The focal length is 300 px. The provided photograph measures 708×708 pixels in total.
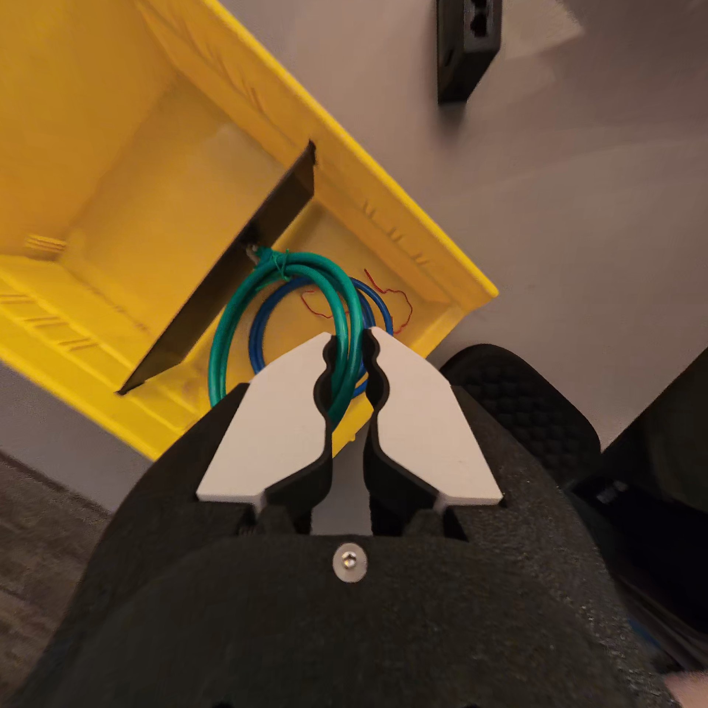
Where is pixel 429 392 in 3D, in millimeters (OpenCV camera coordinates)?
(24, 12, 92)

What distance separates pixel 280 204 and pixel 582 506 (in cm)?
55.3

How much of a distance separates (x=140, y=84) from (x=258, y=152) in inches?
3.33

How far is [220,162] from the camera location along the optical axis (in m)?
0.237

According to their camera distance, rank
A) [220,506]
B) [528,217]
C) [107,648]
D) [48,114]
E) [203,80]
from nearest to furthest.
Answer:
[107,648] < [220,506] < [48,114] < [203,80] < [528,217]

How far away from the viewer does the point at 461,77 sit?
0.210m

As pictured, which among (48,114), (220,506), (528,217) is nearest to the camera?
(220,506)

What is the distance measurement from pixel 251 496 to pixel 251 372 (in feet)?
0.742

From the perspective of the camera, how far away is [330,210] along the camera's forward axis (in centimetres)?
24.6

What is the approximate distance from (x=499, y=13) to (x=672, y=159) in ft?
0.649

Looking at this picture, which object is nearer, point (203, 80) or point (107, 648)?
point (107, 648)

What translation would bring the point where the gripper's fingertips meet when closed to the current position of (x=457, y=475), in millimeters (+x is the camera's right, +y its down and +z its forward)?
(25, 36, -76)

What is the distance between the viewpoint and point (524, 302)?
0.273 m

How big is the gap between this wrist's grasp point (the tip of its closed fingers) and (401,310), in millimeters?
134

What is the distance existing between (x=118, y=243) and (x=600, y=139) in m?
0.409

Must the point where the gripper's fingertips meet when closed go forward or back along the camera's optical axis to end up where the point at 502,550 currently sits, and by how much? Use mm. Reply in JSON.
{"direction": "back", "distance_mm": 89}

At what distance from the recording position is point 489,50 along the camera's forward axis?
0.613ft

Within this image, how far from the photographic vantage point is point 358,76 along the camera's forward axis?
232 mm

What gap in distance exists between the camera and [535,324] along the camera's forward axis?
0.278 m

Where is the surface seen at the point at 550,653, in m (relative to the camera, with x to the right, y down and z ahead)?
(0.027, 0.041, 0.041)

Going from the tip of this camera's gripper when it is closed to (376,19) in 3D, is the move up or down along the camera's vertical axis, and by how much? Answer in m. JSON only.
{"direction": "up", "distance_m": 0.245}

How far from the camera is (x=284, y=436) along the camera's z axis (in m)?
0.076

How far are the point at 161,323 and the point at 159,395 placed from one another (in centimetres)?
7.8

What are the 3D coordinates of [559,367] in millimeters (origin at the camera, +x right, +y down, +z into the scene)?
(198, 13, 287)

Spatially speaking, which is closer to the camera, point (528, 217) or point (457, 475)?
point (457, 475)

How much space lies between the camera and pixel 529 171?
0.250 meters
